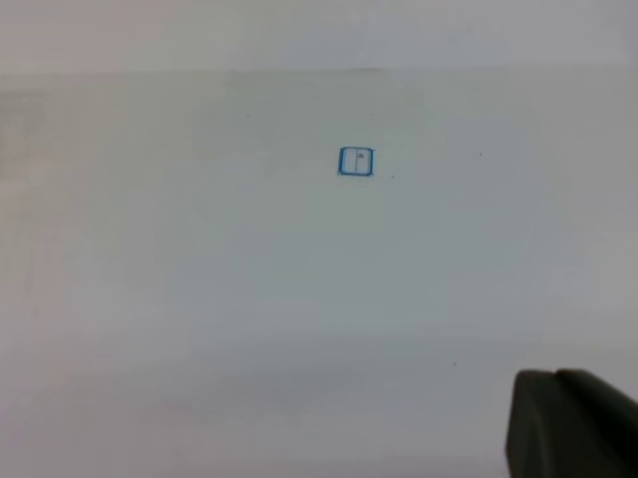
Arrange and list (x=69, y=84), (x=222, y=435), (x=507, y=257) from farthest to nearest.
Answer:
(x=69, y=84) > (x=507, y=257) > (x=222, y=435)

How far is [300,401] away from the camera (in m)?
0.28

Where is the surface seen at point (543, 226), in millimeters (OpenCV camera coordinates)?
(149, -19, 386)

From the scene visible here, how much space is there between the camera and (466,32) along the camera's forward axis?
20.30 inches

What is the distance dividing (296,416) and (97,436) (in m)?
0.09

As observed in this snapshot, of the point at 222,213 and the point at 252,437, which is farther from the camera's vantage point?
the point at 222,213

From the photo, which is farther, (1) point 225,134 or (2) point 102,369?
(1) point 225,134

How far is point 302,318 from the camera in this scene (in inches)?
12.49

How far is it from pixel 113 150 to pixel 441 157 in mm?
230

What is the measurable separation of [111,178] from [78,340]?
0.439 ft

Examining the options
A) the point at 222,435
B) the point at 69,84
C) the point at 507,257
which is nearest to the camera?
the point at 222,435

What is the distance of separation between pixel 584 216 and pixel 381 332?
17.6 centimetres

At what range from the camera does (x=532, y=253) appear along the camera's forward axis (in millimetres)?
367

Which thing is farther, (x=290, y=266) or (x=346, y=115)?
(x=346, y=115)

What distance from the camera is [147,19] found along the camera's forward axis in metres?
0.48

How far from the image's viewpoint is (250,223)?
371mm

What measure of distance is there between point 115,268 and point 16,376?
0.08 meters

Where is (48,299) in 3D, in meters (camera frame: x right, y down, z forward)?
(-0.134, 0.022, 0.316)

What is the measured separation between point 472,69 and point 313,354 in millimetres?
346

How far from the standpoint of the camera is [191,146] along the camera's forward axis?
428 millimetres

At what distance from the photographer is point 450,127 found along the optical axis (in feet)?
1.53

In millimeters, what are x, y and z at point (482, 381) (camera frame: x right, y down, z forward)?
(85, 61, 295)

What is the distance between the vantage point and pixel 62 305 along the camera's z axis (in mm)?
314
